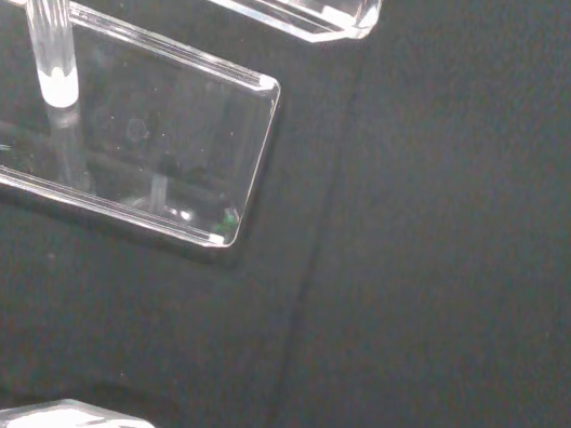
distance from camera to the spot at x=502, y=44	40.0 cm
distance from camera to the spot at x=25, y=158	31.0 cm
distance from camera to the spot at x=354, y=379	32.1 cm
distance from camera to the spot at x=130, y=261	31.0 cm
